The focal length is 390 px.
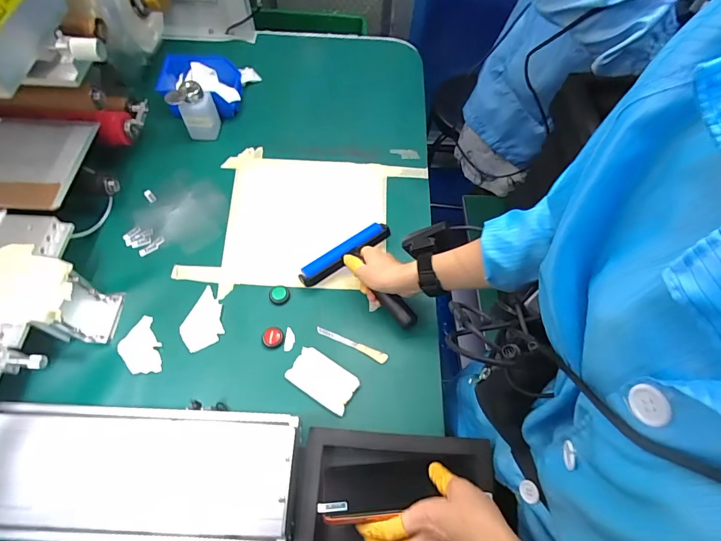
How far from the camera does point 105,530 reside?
1.340 feet

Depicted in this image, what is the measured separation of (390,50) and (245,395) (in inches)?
31.37

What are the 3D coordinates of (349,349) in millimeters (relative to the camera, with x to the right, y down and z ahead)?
(-16, 116, 582)

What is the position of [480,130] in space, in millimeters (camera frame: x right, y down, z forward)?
(247, -289, 813)

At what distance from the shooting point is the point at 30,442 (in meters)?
0.429

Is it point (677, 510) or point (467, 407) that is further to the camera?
point (467, 407)

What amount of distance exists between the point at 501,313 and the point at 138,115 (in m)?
0.673

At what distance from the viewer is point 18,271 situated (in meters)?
0.494

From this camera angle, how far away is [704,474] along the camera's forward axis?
0.166 meters

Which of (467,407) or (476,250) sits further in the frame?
(467,407)

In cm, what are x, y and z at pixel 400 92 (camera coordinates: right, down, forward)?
(9.0, -39.9, 88.5)

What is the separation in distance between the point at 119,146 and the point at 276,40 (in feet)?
1.370

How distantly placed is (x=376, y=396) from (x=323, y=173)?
1.392 ft

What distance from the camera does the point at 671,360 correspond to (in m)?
0.181

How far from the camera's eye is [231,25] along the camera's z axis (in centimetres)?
85.4

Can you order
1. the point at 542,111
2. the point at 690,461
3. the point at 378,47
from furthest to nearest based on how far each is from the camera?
the point at 378,47
the point at 542,111
the point at 690,461

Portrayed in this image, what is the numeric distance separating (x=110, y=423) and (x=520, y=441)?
442 millimetres

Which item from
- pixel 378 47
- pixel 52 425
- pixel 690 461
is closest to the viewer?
pixel 690 461

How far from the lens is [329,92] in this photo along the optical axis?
881mm

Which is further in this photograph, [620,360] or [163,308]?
[163,308]

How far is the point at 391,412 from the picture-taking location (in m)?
0.541

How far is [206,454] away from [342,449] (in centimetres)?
15.2

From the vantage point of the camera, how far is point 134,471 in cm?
43.2
